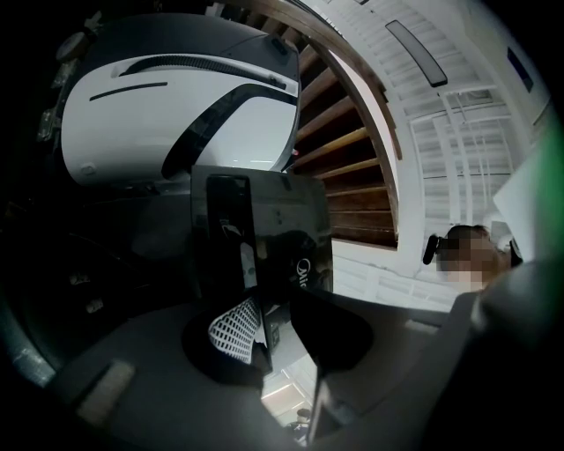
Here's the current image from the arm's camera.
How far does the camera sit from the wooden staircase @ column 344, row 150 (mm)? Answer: The camera sees the wooden staircase @ column 344, row 150 at a depth of 1222 mm.
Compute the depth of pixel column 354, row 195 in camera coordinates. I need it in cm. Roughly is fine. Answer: Looking through the camera, pixel column 354, row 195 is about 150 cm away.
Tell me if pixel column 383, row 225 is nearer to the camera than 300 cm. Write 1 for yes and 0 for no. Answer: 1
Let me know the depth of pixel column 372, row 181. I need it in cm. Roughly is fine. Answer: Along the camera's viewing axis, pixel column 372, row 181 is 116 cm out.
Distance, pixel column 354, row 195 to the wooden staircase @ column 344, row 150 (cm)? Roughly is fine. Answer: The distance from pixel column 354, row 195 to the wooden staircase @ column 344, row 150 is 57 cm.
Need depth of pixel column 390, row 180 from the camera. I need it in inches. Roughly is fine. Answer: Pixel column 390, row 180 has a depth from the camera of 40 in.
